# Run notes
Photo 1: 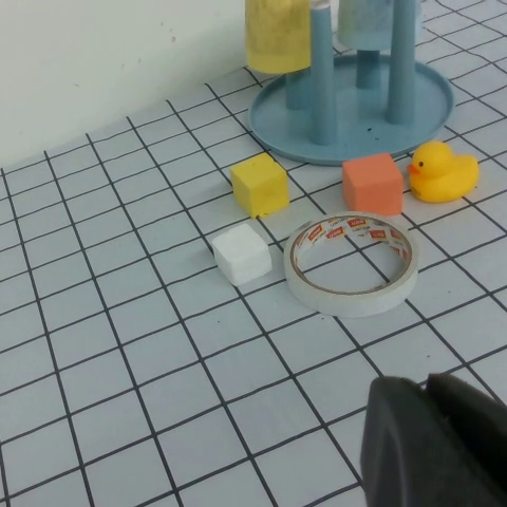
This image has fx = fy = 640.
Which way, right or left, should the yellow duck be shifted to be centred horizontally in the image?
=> left
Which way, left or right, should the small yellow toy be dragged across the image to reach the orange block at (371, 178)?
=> right
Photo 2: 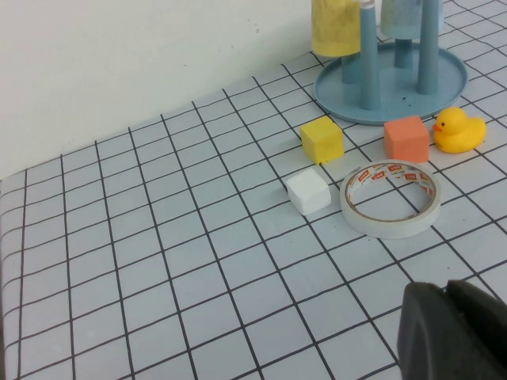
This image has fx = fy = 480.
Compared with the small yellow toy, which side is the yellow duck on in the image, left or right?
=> right
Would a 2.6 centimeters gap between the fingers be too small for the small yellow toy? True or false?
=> true
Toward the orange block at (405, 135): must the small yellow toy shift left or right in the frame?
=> right
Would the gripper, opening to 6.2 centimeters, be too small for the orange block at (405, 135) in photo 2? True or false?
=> false
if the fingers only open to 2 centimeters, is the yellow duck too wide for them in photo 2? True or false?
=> true
